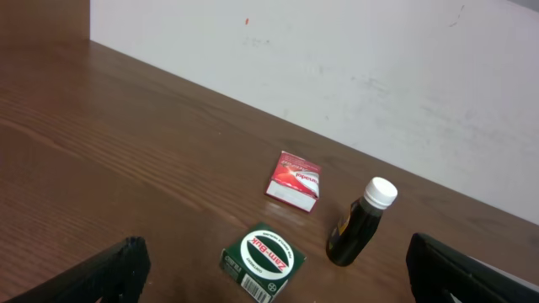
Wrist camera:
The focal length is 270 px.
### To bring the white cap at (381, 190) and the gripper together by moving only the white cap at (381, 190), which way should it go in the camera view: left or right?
left

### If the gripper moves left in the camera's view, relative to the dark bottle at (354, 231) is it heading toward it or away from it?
away from it

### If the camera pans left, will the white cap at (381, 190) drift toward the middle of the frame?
no

